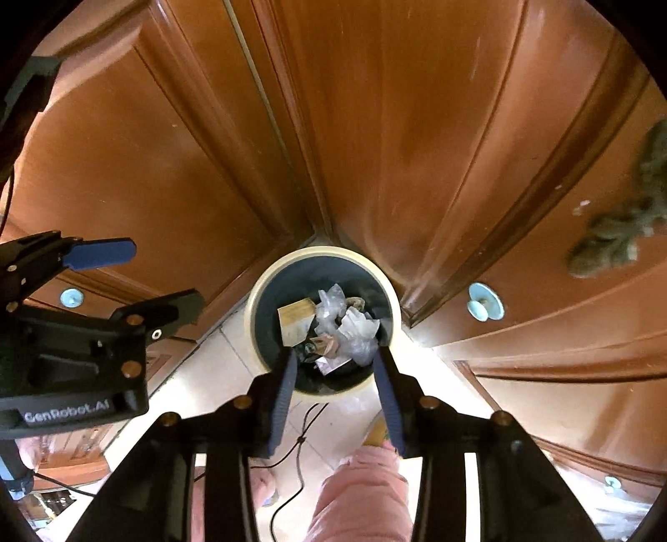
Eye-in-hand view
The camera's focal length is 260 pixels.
Say the depth of the spot at 318,427. Use millimeters.
Answer: 541 mm.
I want to know how far the spot at 401,427 is from the camera. Use millimeters.
Answer: 70 mm.
How distant is the spot at 318,427 from the spot at 277,186 in millimeters?
Answer: 525 mm.
Find the depth of the spot at 277,186. Use millimeters.
Answer: 407 mm.
Which of the spot at 347,436 and the spot at 274,176 is at the greater distance from the camera?
Answer: The spot at 347,436.
distance from camera to the spot at 530,358 in millimeters?
Answer: 199 mm.
